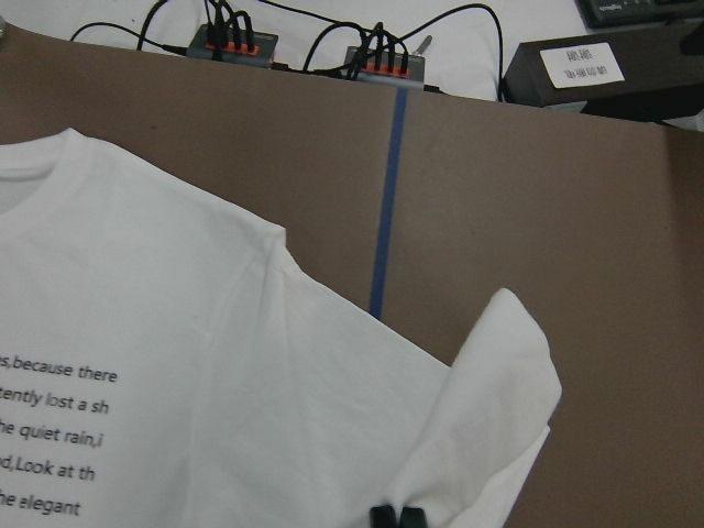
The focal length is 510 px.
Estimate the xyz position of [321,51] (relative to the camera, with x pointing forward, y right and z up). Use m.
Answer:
(0.611, -0.038, 0.254)

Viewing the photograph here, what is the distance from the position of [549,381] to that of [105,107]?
1.430 ft

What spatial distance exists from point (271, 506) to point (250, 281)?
0.17 m

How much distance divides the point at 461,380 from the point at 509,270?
0.25 meters

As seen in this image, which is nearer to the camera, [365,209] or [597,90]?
[365,209]

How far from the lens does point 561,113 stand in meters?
0.48

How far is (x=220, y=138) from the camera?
45.4 cm

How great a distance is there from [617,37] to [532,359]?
0.49 m

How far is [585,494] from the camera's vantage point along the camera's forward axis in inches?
14.64

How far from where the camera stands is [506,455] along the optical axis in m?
0.19

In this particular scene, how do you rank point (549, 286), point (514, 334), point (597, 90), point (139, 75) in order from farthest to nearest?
point (597, 90), point (139, 75), point (549, 286), point (514, 334)

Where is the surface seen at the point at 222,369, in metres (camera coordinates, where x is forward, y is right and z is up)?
(0.388, -0.100, -0.081)

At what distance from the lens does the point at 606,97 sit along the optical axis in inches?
20.87

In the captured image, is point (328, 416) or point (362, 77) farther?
point (362, 77)

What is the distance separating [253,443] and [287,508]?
51mm

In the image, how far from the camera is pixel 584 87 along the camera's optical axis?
0.53 metres

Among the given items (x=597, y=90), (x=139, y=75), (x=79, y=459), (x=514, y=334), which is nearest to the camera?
(x=514, y=334)

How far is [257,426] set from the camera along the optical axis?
376mm

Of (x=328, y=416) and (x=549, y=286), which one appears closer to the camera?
(x=328, y=416)

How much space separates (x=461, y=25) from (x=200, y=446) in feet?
1.83

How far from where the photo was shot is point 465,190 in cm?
44.8

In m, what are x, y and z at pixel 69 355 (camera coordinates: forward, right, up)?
(0.385, -0.215, -0.071)

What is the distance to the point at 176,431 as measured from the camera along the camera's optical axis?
0.37 metres
